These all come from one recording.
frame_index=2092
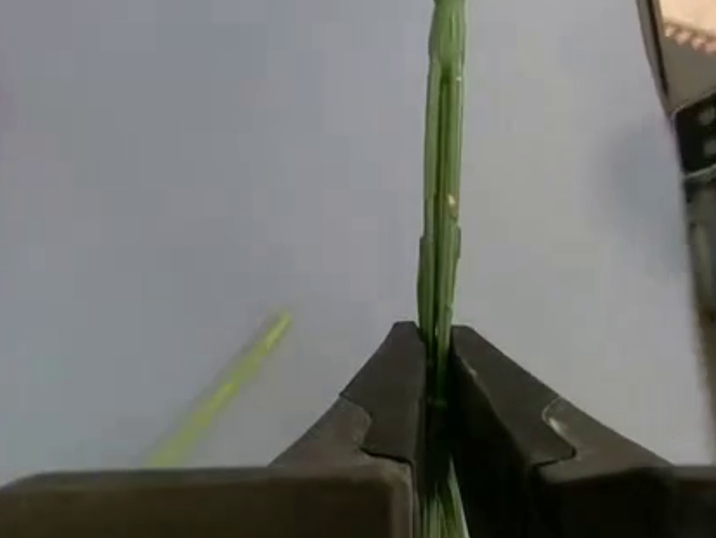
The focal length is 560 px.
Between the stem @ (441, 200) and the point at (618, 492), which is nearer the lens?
point at (618, 492)
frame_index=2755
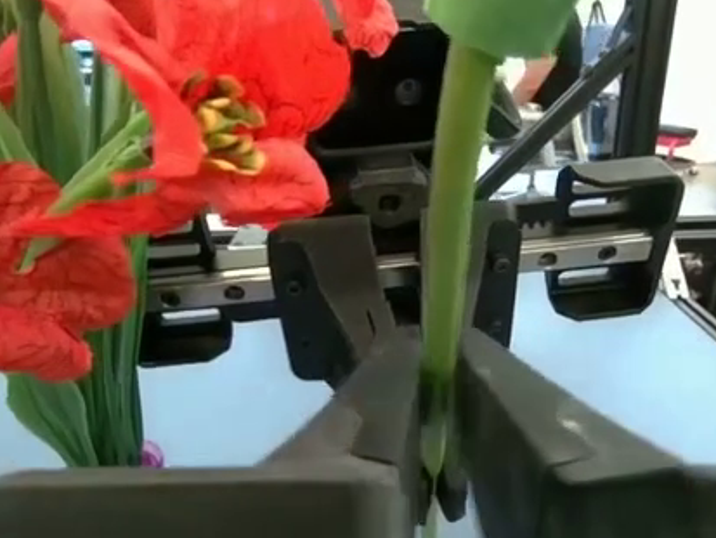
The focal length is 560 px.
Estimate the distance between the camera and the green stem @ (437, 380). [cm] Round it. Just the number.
10
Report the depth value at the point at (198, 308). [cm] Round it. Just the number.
18
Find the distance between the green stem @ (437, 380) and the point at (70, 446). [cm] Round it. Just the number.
10
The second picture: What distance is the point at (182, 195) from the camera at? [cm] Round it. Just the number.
10
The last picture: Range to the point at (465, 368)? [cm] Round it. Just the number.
9
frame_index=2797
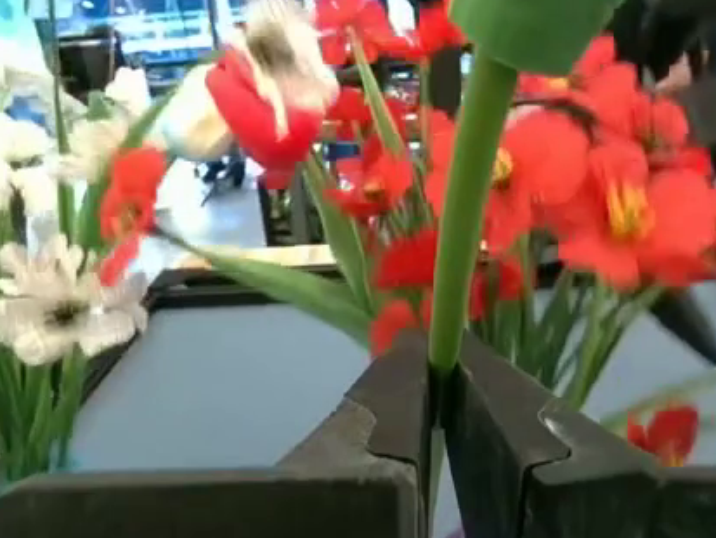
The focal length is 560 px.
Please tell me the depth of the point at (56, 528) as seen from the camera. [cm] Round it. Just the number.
4
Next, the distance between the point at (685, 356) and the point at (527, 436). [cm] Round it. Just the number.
56
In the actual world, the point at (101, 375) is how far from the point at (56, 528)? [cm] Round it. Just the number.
61
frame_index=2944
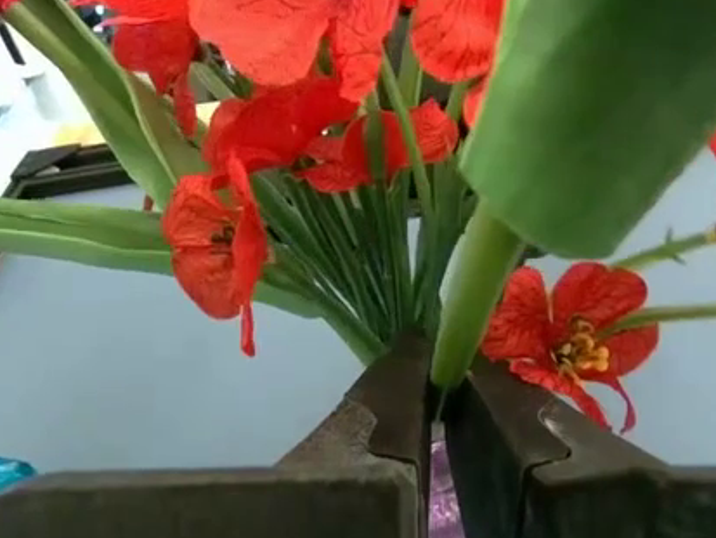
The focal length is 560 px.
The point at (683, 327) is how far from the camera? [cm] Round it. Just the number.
38
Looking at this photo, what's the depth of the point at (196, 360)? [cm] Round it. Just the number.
41
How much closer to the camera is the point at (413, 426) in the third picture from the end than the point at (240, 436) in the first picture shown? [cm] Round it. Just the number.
14
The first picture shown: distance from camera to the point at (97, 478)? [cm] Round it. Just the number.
4
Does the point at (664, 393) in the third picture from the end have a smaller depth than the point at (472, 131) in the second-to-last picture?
Nope
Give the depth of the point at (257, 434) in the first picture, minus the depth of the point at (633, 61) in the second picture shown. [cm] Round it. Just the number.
-35
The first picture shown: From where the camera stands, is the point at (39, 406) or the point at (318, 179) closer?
point at (39, 406)
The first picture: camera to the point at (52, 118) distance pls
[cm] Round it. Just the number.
21
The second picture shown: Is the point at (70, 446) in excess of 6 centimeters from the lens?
Yep
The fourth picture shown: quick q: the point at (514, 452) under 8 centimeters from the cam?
Yep
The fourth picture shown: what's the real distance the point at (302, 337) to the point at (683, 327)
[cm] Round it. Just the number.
27
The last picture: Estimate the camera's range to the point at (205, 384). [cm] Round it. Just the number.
40
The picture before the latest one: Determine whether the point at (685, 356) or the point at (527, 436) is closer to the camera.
point at (527, 436)
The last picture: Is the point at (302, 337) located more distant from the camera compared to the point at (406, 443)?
Yep
